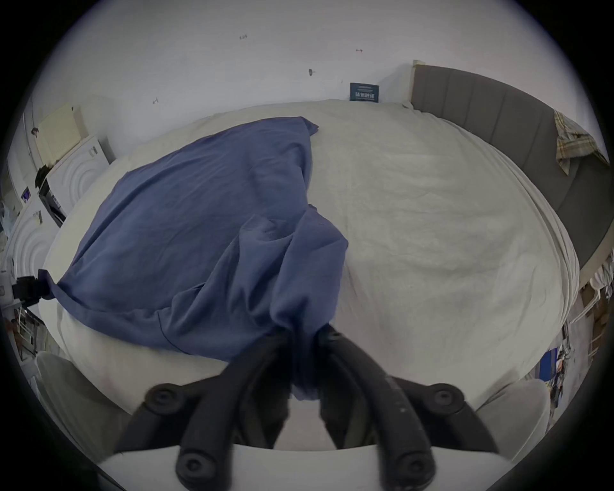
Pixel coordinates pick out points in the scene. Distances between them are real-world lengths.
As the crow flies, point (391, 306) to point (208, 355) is 156 mm.
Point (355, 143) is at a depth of 316 mm.
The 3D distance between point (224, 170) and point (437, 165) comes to 392 mm.
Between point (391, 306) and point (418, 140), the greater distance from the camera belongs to point (418, 140).
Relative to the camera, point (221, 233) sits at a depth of 191 mm.
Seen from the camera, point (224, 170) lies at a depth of 269 mm.
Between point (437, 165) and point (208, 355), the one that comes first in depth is point (208, 355).
